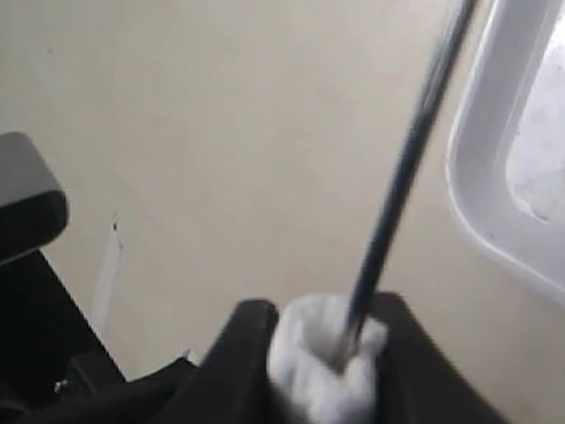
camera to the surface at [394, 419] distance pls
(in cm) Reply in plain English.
Somewhere near 8.8 cm.
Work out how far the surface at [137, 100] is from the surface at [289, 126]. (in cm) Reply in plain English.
I get 14.9 cm.
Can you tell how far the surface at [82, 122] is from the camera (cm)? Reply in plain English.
It's 52.2 cm away.
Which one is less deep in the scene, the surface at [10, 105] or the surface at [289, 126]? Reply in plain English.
Should be the surface at [289, 126].
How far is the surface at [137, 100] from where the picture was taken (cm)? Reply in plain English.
It's about 46.0 cm away.
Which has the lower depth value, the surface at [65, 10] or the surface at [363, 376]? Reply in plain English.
It looks like the surface at [363, 376] is nearer.
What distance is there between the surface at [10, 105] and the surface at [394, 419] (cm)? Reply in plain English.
~60.3 cm
